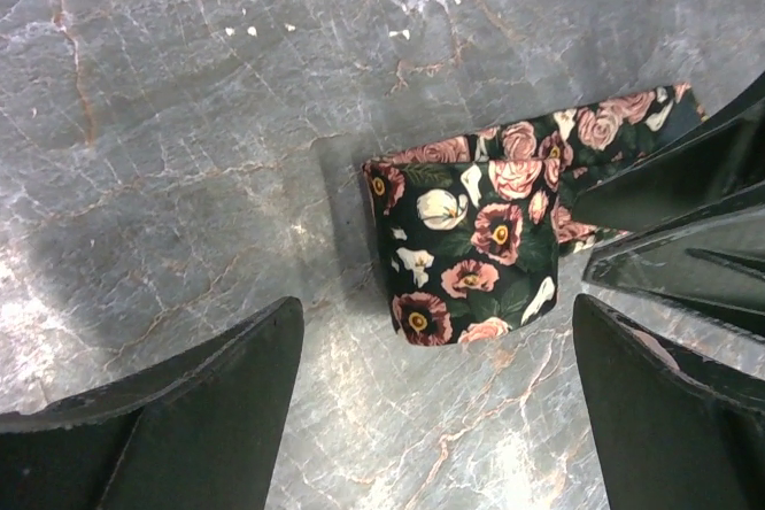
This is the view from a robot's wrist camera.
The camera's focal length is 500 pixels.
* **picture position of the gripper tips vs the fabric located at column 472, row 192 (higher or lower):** lower
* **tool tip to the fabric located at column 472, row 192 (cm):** 4.1
